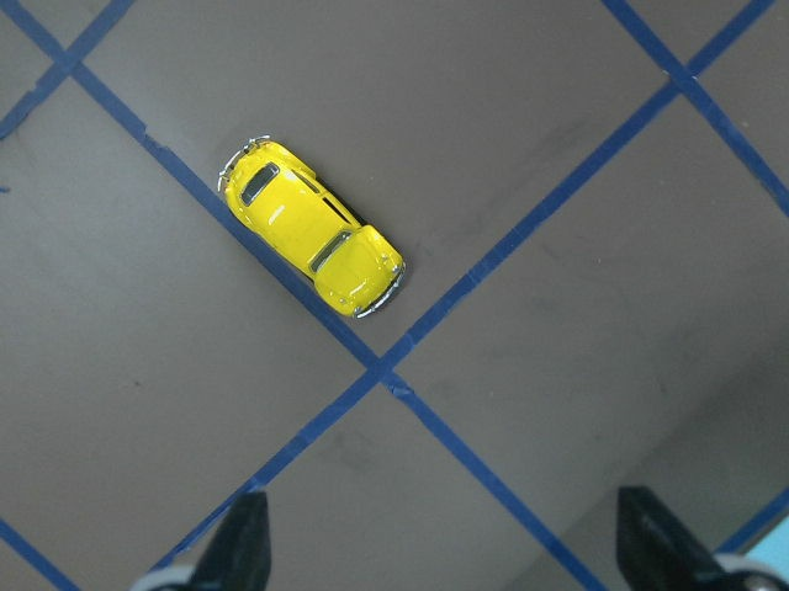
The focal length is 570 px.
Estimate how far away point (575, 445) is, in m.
0.35
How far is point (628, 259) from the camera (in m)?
0.34
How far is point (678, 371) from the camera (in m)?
0.34
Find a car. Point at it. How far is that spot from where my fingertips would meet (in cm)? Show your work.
Where the fingertips would meet: pixel (439, 501), depth ≈ 16.0 cm
Car: pixel (269, 190), depth ≈ 29.7 cm
Ahead = object depth - fingertip depth = 29.7 - 16.0 = 13.7 cm
Right of the fingertips ≈ -7.8 cm
Down from the fingertips ≈ -11.2 cm
Distance = √(ahead² + right² + down²) = √(13.7² + (-7.8)² + (-11.2)²) = 19.3 cm
